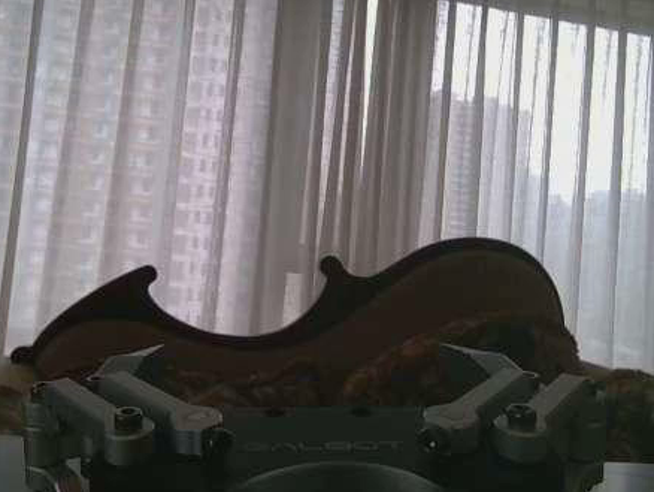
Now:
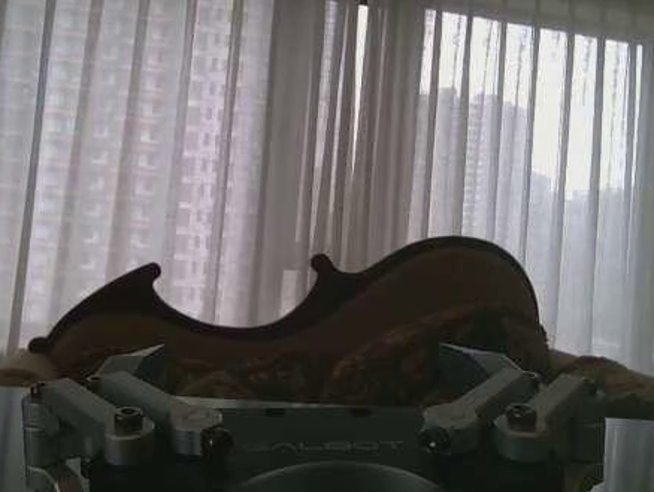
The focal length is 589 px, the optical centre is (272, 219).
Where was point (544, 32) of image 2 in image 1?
[562, 23]
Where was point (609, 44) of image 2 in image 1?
[631, 36]
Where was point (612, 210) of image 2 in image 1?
[634, 210]
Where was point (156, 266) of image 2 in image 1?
[151, 269]
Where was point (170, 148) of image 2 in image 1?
[168, 147]
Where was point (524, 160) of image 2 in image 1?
[542, 158]
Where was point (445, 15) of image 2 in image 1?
[459, 5]
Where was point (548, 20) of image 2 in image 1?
[568, 10]
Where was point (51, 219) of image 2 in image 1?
[45, 219]
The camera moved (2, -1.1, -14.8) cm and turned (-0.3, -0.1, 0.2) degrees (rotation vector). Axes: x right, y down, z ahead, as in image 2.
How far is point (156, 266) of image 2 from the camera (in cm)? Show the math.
Same point in image 1: (151, 269)
Lens distortion: small
Corrected for the turn = (151, 269) rotated by (0.3, 0.1, -0.2) degrees = (152, 266)
Shift in x = 152 - 156 = -4 px, too small to triangulate
Estimated depth: about 183.4 cm
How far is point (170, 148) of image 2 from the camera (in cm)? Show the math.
Same point in image 1: (168, 147)
Lens distortion: small
Corrected for the turn = (168, 147) rotated by (0.3, 0.1, -0.2) degrees = (169, 144)
Shift in y = 144 - 148 = -4 px, too small to triangulate
Estimated depth: about 239.7 cm
